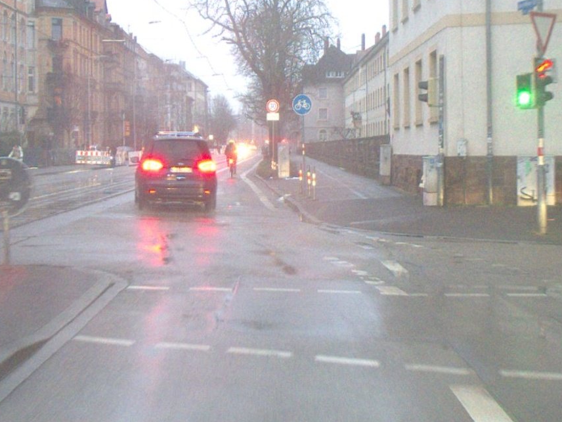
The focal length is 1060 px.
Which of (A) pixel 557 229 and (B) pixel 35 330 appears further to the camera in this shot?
(A) pixel 557 229

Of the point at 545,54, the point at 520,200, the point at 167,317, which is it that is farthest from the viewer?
the point at 520,200

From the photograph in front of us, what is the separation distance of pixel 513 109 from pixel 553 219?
342 cm

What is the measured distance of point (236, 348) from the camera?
833 cm

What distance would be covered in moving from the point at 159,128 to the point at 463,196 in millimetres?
7066

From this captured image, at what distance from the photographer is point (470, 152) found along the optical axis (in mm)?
23643

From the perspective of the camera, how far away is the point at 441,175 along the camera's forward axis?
24133mm

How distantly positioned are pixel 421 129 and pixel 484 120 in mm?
4904

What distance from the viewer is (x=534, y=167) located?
75.0 feet

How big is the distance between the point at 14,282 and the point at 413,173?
19786mm

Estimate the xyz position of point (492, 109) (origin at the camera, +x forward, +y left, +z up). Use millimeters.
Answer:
(23302, -4681, 2142)

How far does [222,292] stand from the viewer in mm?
11258

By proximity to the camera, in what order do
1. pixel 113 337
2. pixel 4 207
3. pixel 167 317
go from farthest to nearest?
pixel 4 207, pixel 167 317, pixel 113 337

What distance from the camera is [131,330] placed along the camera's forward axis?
9.14 meters

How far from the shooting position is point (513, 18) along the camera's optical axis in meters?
23.2

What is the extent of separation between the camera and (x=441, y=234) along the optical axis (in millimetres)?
19671

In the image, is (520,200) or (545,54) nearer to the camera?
(545,54)

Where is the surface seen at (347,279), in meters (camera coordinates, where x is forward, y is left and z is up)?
(12.82, -0.80, -0.79)

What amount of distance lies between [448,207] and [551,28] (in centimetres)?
584

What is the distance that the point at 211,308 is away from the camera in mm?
10329

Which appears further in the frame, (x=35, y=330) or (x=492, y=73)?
(x=492, y=73)

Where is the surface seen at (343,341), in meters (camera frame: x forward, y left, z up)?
(8.88, -0.52, -1.03)

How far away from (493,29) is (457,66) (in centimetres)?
111
